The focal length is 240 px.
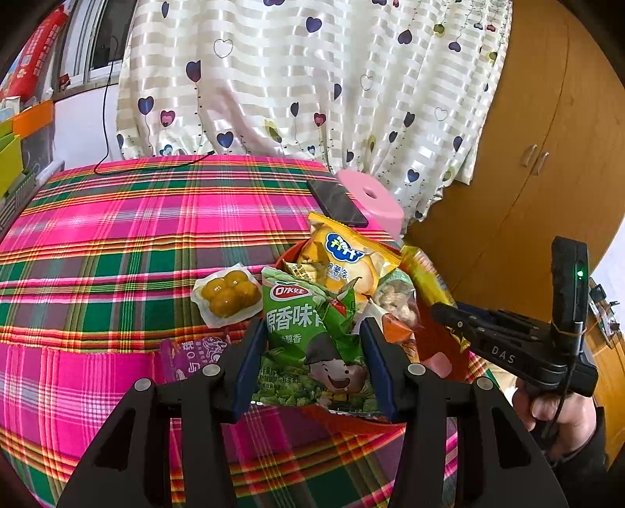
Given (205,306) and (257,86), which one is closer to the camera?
(205,306)

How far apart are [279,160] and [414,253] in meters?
0.467

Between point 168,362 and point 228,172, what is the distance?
411 millimetres

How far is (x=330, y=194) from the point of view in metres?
0.465

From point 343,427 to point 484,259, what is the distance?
0.909 meters

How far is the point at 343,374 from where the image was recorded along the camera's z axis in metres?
0.101

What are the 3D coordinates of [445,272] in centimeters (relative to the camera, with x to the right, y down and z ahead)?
(59.7, 4.4, 94.8)

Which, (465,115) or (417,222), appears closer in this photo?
(465,115)

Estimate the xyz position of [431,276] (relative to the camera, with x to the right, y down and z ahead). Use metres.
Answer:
(0.122, 0.014, 0.221)

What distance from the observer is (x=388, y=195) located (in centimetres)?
72.6

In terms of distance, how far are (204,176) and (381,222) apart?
45.7 centimetres

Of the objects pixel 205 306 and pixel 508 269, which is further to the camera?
pixel 508 269

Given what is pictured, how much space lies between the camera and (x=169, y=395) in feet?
0.209

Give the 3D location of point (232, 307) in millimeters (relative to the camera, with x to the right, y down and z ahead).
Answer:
(-76, 43, 220)

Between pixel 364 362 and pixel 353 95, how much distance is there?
0.752 metres

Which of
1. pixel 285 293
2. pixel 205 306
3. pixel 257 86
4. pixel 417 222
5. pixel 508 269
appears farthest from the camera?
pixel 417 222

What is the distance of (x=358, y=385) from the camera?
0.100 meters

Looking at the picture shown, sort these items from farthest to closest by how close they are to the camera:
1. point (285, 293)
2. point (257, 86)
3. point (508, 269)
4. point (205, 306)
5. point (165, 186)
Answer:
point (508, 269) > point (257, 86) > point (165, 186) > point (205, 306) > point (285, 293)

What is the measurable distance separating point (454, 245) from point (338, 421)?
3.180 feet

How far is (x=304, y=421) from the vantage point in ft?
0.553

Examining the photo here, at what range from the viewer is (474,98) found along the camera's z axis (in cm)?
56.7

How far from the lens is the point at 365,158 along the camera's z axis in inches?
30.66

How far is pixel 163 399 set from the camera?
0.061 metres
